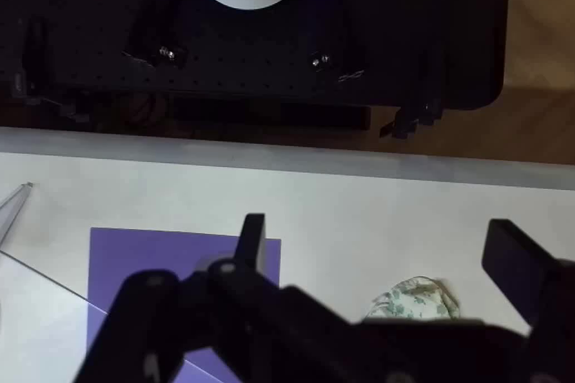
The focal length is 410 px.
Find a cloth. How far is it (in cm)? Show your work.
Position in the image: (413, 301)
Edges: (375, 298), (456, 298)
Apparent size = 456 - 375 = 81 px
Real size ≈ 11.2 cm
Distance = focal length × real size / apparent size = 410 × 11.2 / 81 = 56.7 cm
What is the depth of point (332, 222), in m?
0.56
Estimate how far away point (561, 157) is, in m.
1.50
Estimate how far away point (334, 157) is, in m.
0.57
